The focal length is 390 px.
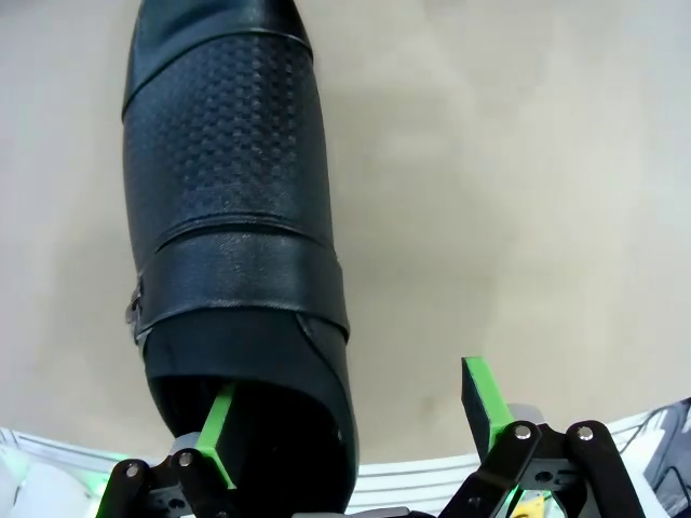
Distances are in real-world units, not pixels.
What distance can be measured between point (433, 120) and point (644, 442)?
64.2 centimetres

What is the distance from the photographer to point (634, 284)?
0.703 feet

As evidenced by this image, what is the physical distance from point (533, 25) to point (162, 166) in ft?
0.623

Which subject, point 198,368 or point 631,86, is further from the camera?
point 631,86

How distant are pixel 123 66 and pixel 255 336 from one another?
153 mm

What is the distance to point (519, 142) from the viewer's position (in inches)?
7.12

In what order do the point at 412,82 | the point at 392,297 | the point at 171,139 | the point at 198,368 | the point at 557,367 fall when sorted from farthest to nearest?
the point at 557,367 → the point at 392,297 → the point at 412,82 → the point at 171,139 → the point at 198,368

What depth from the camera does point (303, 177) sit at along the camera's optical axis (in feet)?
0.423

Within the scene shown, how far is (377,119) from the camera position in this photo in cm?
17.3

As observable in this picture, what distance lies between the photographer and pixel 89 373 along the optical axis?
203mm

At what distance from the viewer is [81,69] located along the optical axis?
15.0cm

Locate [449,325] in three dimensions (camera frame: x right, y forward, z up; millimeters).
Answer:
(56, 210, -33)

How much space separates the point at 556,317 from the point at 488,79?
0.144m

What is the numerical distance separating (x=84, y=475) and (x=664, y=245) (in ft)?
2.245

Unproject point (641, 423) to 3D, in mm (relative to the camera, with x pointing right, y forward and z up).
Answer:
(459, 452, -245)

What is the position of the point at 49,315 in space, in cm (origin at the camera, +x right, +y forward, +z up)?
(-18.2, 18.9, -3.0)

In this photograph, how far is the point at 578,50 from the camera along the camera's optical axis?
0.544 ft

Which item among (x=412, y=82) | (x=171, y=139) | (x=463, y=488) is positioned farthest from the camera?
(x=412, y=82)

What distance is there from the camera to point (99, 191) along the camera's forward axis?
0.171m

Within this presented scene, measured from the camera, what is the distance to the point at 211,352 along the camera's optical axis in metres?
0.099

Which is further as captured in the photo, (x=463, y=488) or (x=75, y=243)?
(x=75, y=243)

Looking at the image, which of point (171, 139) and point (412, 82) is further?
point (412, 82)

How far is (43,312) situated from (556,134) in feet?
1.029
